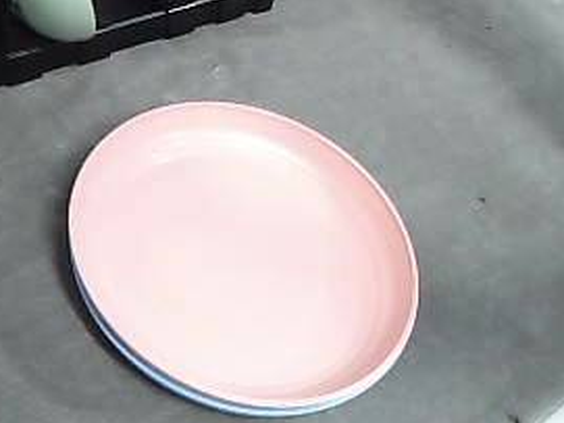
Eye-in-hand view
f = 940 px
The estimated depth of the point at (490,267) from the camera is 24 inches.
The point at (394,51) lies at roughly 28 inches from the camera.
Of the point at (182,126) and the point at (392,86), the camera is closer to the point at (182,126).
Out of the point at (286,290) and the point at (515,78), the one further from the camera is the point at (515,78).
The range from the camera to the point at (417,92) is 27 inches.
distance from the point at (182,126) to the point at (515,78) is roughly 12 inches
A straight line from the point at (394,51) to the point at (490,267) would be 8 inches long.
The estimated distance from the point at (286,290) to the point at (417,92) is 9 inches.
